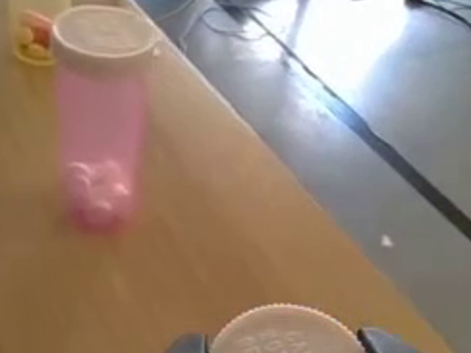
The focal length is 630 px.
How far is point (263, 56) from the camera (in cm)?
226.4
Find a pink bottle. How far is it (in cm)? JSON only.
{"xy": [107, 35], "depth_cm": 15.6}
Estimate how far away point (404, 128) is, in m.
2.099
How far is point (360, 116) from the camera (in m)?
2.097
